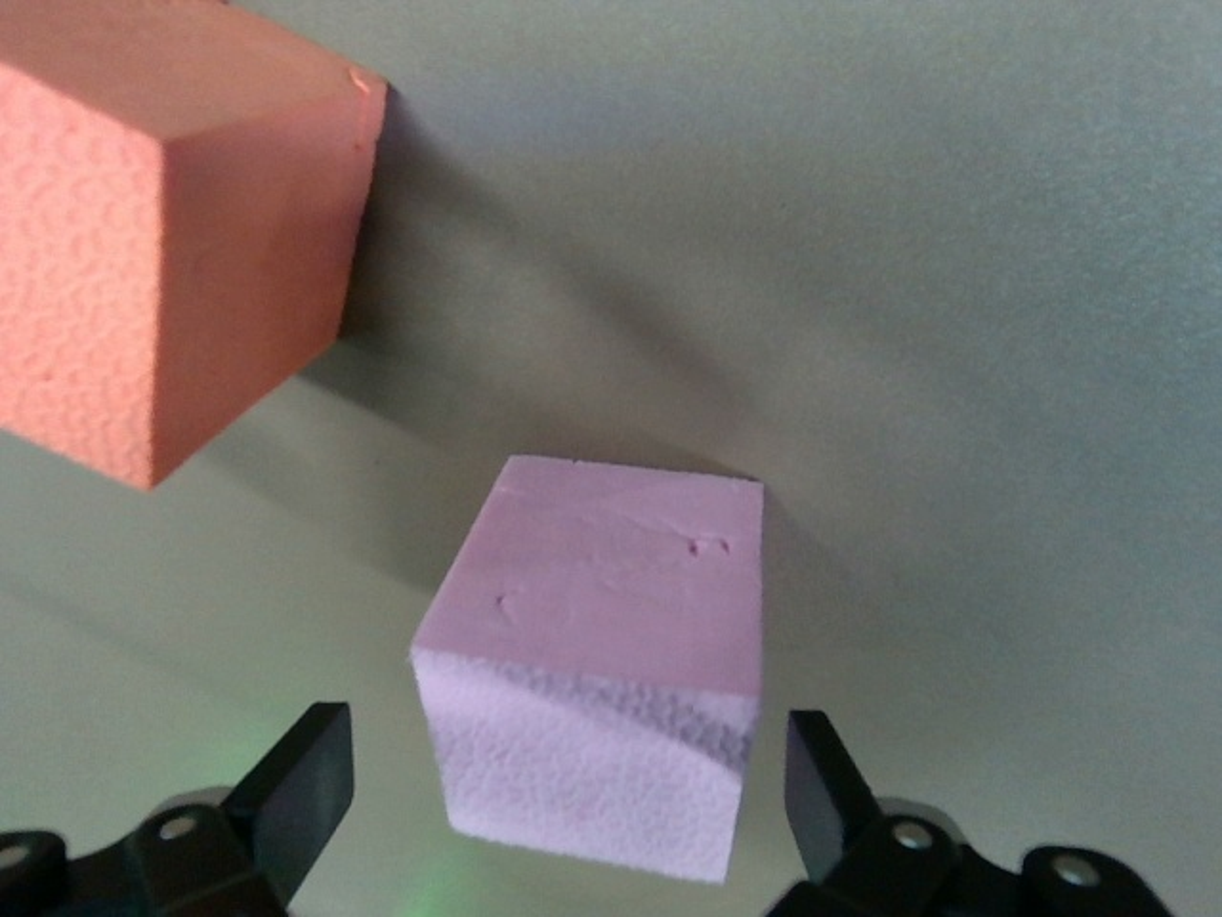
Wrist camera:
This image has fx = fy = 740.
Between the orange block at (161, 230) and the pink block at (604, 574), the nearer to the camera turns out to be the orange block.
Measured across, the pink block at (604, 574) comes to 0.060m.
